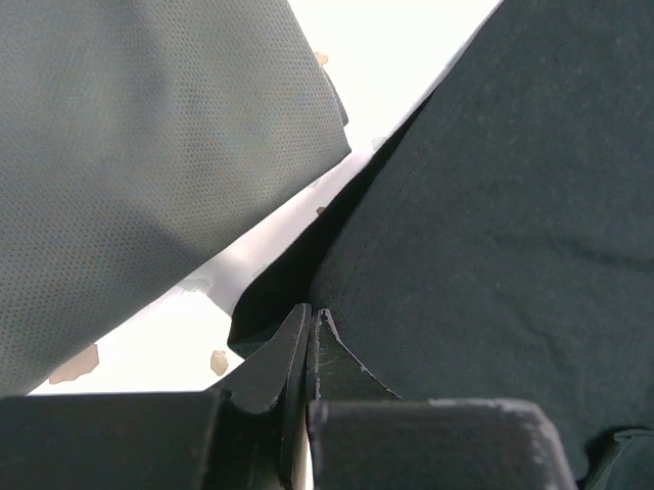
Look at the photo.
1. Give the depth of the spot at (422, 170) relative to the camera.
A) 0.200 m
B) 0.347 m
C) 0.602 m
A) 0.200 m
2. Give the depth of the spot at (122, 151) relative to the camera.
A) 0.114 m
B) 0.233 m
A) 0.114 m
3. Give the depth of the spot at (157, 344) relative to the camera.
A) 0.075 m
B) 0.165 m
B) 0.165 m
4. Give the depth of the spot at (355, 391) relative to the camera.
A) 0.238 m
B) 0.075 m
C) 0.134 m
B) 0.075 m
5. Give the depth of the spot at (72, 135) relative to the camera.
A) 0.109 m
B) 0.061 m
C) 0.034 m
A) 0.109 m
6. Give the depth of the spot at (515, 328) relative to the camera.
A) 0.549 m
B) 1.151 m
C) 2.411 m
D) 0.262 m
D) 0.262 m
